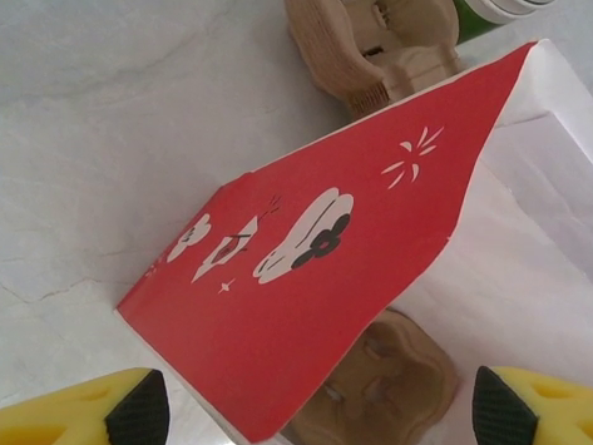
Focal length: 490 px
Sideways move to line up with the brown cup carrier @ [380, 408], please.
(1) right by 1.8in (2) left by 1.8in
(1) right by 1.8in
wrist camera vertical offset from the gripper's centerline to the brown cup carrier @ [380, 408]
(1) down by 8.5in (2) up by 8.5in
(1) down by 8.5in
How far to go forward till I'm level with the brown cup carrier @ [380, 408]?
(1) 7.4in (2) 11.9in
(1) 7.4in
